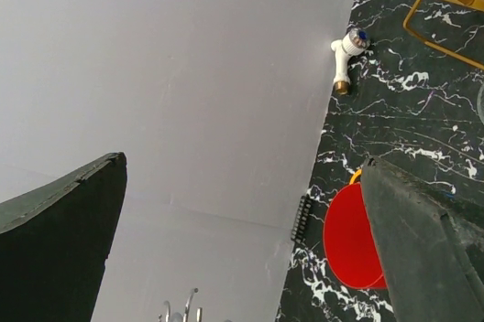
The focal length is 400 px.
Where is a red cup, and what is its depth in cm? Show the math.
Location: (348, 241)
Opposite edges: (336, 194), (361, 288)
Span in pixels = sqrt((361 - 336)**2 + (288 - 194)**2) = 97 px
True span ~ 7.9 cm
Distance from the camera = focal length * true span / span in pixels = 400 * 7.9 / 97 = 32.6 cm
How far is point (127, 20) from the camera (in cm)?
55.8
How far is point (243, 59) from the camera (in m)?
0.631
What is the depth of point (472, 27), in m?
0.470
